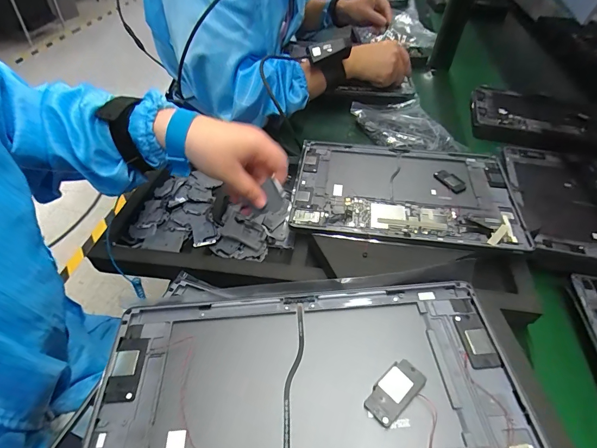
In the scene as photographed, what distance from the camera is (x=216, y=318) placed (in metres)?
0.251

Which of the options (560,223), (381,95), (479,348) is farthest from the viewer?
(381,95)

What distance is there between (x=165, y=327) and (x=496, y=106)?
0.694 metres

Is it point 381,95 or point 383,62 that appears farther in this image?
point 381,95

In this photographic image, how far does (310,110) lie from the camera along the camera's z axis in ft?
2.313

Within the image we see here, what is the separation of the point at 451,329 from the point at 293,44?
0.710 metres

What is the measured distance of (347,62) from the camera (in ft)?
1.932

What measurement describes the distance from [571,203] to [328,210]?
324 mm

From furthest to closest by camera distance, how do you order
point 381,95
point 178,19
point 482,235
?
point 381,95, point 178,19, point 482,235

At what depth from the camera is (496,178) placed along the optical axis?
1.420ft

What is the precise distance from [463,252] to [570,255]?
13.3 centimetres

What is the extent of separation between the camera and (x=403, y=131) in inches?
23.00

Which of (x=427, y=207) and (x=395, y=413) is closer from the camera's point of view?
(x=395, y=413)

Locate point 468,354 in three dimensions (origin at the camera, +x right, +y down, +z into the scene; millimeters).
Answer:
(112, 86, 227)

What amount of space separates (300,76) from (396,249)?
34.5cm

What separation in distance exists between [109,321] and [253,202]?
33.5 centimetres

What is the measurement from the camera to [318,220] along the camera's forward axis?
38.7 cm

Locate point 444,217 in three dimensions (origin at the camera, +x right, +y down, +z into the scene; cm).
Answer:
(16.3, -0.7, 38.7)

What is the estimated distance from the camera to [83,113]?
1.041 ft

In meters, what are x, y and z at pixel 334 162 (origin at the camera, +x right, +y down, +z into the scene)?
(0.048, -0.082, 0.460)

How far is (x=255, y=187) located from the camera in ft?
1.156

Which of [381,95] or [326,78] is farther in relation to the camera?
[381,95]

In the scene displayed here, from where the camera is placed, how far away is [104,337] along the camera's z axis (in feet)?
1.611
